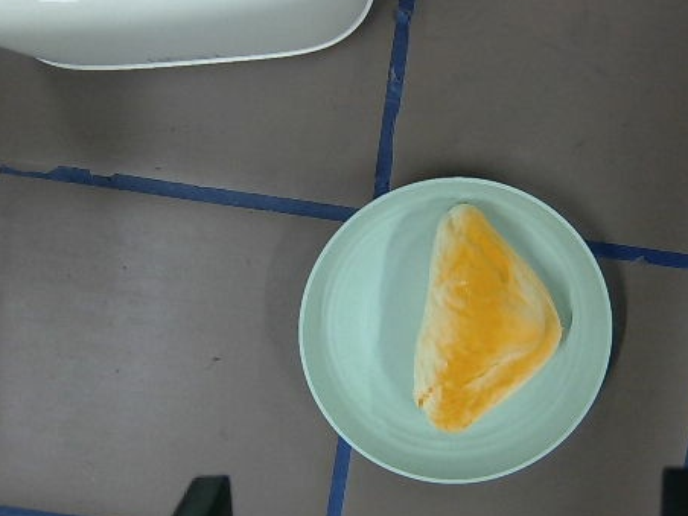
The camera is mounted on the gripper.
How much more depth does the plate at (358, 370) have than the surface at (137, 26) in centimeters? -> Approximately 14.5 centimetres.
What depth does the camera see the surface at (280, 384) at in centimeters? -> Approximately 48.6 centimetres.
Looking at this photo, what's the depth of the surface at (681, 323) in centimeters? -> Approximately 46.0 centimetres.
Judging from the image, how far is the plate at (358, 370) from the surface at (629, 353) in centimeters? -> Approximately 18.3 centimetres.
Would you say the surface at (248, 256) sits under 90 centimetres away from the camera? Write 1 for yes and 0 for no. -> 1
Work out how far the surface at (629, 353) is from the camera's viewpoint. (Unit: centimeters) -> Approximately 46.6 centimetres.
